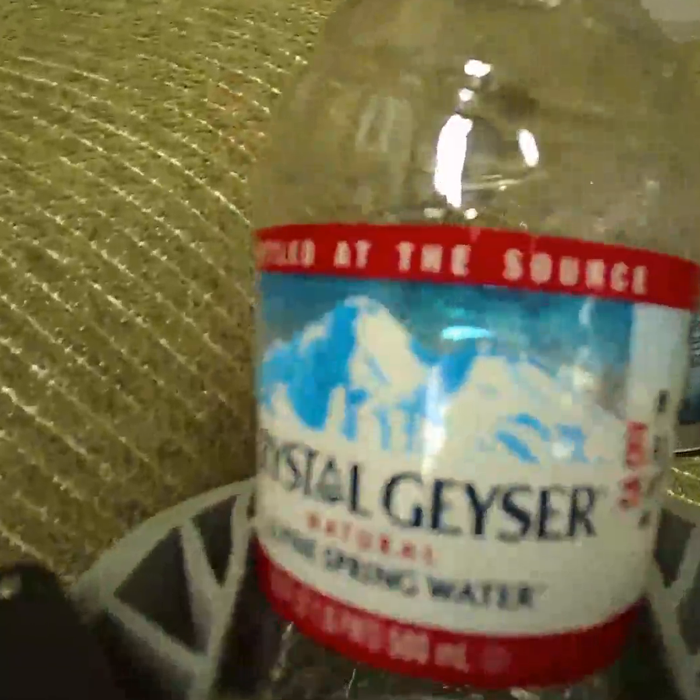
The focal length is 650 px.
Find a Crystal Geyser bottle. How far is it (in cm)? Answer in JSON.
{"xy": [486, 225], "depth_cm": 7.7}
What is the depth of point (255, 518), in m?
0.097
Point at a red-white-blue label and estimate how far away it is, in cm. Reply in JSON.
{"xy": [468, 392], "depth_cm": 7.0}
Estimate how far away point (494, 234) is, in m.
0.070
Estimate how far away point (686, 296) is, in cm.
8.0
